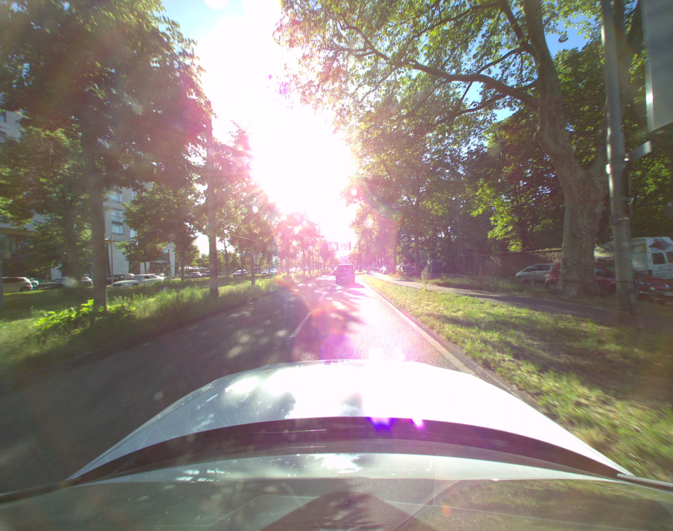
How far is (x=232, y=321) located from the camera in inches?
286

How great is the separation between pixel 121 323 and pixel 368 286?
16100 millimetres

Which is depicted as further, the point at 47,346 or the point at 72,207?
the point at 72,207

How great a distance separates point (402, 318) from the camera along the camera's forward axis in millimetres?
7328

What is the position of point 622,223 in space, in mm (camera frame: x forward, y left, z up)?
(4932, -5504, 794)

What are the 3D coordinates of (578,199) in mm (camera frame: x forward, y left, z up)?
(8251, -7783, 2080)

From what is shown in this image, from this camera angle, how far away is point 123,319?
5.24 meters

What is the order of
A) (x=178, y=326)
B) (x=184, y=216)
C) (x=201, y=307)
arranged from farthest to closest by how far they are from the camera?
1. (x=184, y=216)
2. (x=201, y=307)
3. (x=178, y=326)

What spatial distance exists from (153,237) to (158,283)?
4130 millimetres

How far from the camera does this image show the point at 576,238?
830 centimetres

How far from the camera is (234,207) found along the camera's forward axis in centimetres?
1467

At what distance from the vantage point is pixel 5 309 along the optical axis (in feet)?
35.5

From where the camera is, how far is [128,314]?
525 cm

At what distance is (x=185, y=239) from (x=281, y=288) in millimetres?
16435

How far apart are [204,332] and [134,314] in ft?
4.79

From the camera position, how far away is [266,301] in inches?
459

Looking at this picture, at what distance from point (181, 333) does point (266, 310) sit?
3.11m

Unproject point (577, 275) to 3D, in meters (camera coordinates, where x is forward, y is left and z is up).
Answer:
(8.22, -7.73, -0.37)

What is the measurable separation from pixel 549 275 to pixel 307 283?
1782 centimetres

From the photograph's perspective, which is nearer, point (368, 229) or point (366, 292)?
point (366, 292)

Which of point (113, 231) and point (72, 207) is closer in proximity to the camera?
point (72, 207)

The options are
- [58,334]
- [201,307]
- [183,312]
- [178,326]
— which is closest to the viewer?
[58,334]

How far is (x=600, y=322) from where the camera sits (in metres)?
5.30
